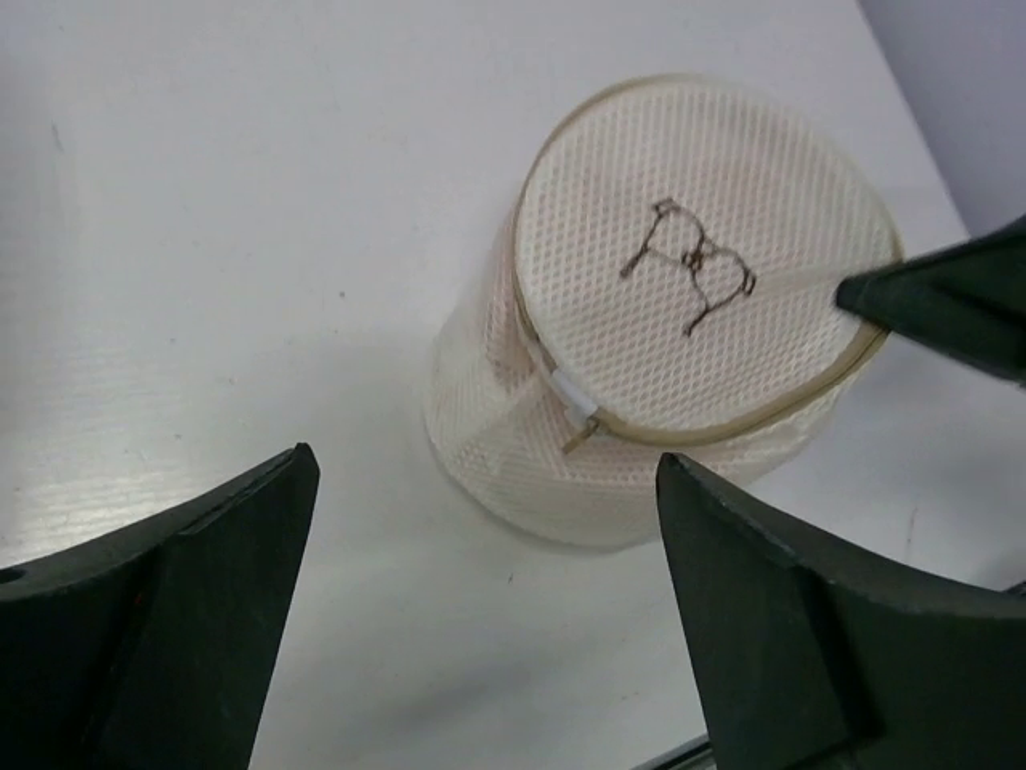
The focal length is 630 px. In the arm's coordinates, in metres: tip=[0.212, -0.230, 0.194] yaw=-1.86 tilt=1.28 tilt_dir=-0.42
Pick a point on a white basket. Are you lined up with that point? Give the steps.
White basket: at (682, 196)
Where the gripper would land if lowered vertically: (352, 548)
Error right in the picture ~ 0.103 m
Error up in the picture ~ 0.139 m
Picture right, in the arm's axes = (cos(yaw), sin(yaw)) = (cos(-1.86), sin(-1.86)) = (-0.285, -0.958)
Picture up, in the arm's axes = (-sin(yaw), cos(yaw)) = (0.958, -0.285)
Move = error right * picture right + error up * picture up = 0.103 * (-0.285, -0.958) + 0.139 * (0.958, -0.285) = (0.104, -0.138) m
Target = tip + move = (0.212, -0.230) + (0.104, -0.138) = (0.316, -0.368) m
Length of the move = sqrt(0.104**2 + (-0.138)**2) = 0.173 m
Lined up (within 0.02 m)? 0.173 >= 0.02, so no
